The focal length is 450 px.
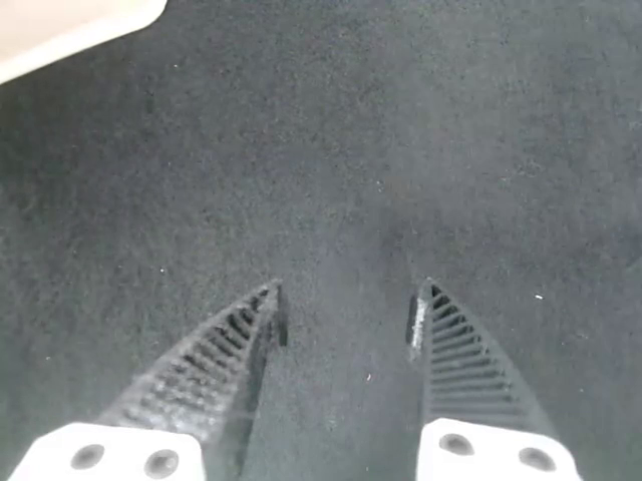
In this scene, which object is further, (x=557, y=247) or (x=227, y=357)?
(x=557, y=247)

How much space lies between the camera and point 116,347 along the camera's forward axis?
0.601 feet

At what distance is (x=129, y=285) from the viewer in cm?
18.6

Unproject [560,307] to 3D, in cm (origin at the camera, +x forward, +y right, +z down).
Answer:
(18.6, 10.0, 3.0)

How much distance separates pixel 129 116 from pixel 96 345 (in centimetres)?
9.6

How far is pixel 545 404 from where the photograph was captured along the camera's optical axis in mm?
181

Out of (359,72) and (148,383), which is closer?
(148,383)

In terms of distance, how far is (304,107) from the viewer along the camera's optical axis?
0.195 meters

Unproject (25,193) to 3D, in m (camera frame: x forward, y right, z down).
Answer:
(0.191, -0.121, -0.017)

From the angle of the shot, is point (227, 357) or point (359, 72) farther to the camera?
point (359, 72)

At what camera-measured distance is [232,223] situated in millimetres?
189

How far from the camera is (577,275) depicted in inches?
7.40

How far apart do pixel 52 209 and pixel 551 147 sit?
0.210 metres

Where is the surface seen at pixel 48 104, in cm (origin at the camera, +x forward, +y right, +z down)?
(19.5, -11.4, -5.6)

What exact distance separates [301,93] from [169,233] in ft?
0.267

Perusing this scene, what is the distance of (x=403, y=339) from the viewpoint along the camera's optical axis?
184 mm

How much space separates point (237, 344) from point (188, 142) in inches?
4.64

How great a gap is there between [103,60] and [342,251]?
0.132 metres

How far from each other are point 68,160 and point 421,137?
14.9 cm

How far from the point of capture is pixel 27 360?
183mm

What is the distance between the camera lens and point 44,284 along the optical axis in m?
0.186
